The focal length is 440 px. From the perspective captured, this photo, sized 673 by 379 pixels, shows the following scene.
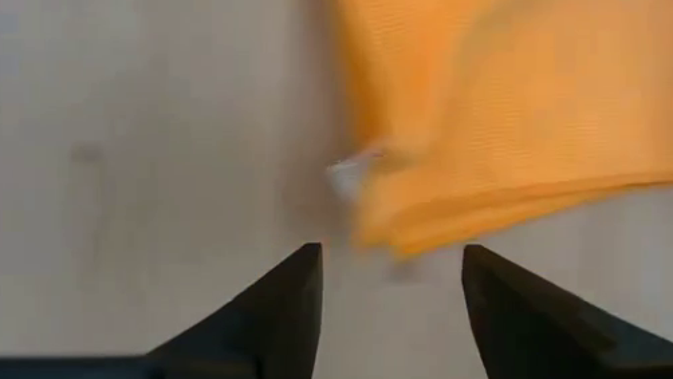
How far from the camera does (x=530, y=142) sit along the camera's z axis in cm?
18.7

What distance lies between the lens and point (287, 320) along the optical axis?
0.069 meters

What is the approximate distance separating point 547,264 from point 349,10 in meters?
0.144

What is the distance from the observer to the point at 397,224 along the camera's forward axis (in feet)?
0.583

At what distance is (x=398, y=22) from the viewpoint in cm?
16.8

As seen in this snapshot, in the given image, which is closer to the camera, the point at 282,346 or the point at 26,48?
the point at 282,346

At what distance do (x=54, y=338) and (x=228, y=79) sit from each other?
112 mm

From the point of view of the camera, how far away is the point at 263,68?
0.163 meters

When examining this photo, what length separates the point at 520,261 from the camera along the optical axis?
196mm

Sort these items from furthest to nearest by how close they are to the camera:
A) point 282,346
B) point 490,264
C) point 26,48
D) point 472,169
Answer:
point 472,169 > point 26,48 > point 490,264 > point 282,346

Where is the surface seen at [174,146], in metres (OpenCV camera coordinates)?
(-0.058, -0.016, 0.161)

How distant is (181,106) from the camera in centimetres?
15.9

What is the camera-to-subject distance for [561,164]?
0.629 feet

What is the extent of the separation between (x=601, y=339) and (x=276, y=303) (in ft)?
0.163

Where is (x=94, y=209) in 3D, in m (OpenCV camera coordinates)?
(-0.085, 0.007, 0.158)

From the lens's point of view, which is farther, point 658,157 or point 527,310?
point 658,157

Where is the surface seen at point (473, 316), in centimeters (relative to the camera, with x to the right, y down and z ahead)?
(3.1, 2.9, 9.6)

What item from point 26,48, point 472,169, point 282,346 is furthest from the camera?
point 472,169

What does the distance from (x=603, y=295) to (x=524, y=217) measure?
65mm

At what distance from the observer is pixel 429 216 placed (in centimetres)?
18.0

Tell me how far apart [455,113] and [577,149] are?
6.4 centimetres

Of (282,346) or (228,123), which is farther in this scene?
(228,123)

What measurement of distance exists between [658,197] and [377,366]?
0.162m
